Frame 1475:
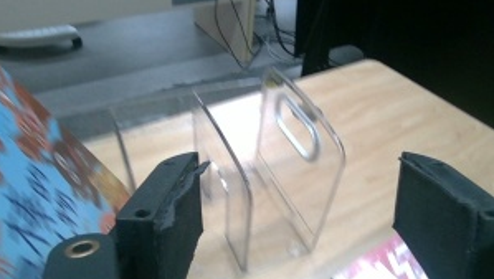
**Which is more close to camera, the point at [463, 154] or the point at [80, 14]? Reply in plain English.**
Of the point at [463, 154] and the point at [80, 14], the camera is closer to the point at [463, 154].

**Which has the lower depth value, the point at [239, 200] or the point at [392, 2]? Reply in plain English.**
From the camera's viewpoint, the closer of the point at [239, 200] and the point at [392, 2] is the point at [239, 200].

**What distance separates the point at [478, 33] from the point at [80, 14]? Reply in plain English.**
distance from the point at [478, 33] to the point at [80, 14] is roughly 1.44 m

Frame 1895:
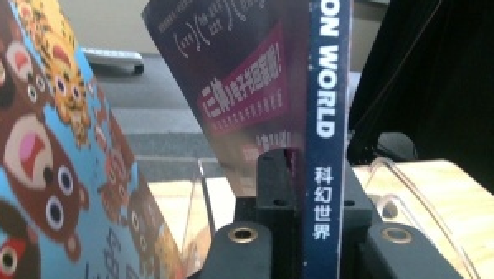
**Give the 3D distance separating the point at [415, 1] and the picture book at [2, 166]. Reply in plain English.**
The picture book at [2, 166] lies at a distance from the point at [415, 1] of about 1.50 m.

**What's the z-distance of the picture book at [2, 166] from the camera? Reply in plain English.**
Seen from the camera, the picture book at [2, 166] lies at a depth of 0.11 m.

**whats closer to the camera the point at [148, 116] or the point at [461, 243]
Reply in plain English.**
From the camera's viewpoint, the closer of the point at [148, 116] and the point at [461, 243] is the point at [461, 243].

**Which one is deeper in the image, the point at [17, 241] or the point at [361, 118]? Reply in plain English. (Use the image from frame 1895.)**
Of the pair the point at [361, 118] and the point at [17, 241], the one farther out is the point at [361, 118].

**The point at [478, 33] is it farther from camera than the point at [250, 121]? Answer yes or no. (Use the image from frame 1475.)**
yes

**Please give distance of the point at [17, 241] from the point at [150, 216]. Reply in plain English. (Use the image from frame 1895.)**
Measured in 3D, the distance from the point at [17, 241] to the point at [150, 216] is 0.16 m.

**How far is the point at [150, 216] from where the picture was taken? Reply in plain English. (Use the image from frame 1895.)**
In camera coordinates, the point at [150, 216] has a depth of 0.26 m.

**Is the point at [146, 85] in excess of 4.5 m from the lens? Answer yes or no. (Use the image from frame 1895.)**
no

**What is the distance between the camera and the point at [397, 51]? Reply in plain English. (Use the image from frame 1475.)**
Relative to the camera, the point at [397, 51] sits at a depth of 1.59 m.

